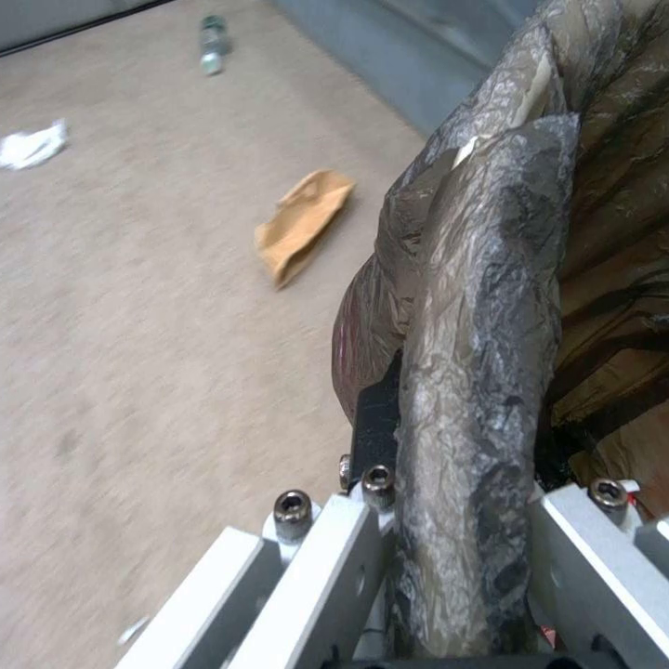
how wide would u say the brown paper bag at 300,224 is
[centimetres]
8 cm
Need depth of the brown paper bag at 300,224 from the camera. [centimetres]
72 cm
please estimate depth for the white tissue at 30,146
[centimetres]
99 cm
